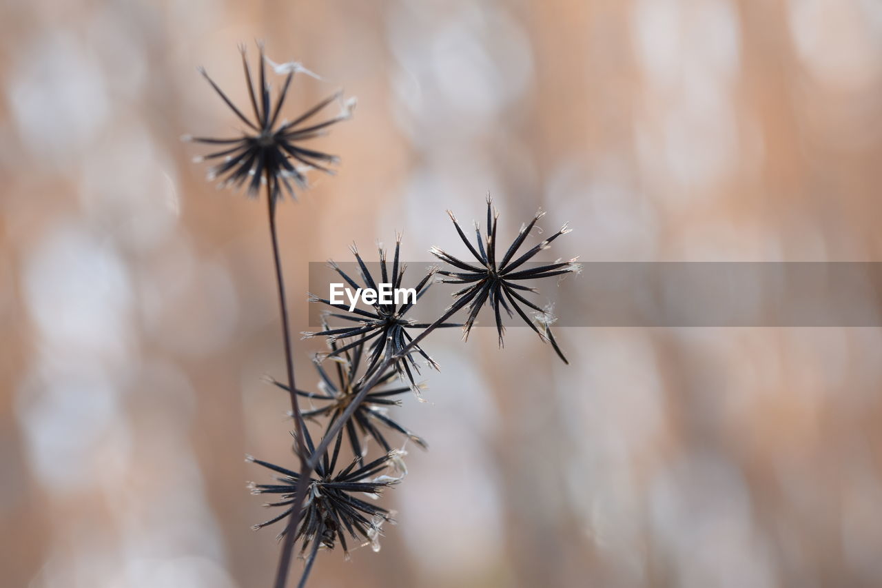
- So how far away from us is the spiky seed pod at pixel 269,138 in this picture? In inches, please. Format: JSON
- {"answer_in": 6}
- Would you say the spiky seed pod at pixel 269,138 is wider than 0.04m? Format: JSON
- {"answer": false}
